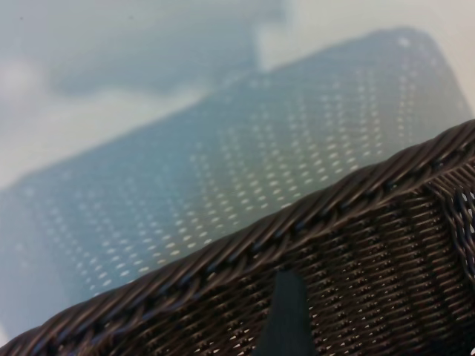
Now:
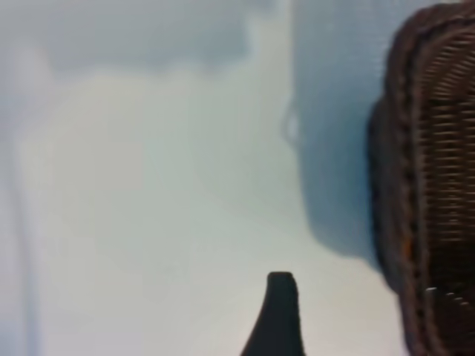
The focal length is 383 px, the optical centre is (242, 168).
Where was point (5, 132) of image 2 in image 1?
out of view
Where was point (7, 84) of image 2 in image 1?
out of view
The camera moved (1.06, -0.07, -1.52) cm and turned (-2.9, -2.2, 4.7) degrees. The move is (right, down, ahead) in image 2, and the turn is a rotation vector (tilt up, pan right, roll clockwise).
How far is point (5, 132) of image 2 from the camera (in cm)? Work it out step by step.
Match in image 1: out of view, so can't triangulate
Estimated depth ≈ 26.9 cm
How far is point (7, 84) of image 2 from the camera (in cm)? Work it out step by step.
Match in image 1: out of view, so can't triangulate
Estimated depth ≈ 26.5 cm
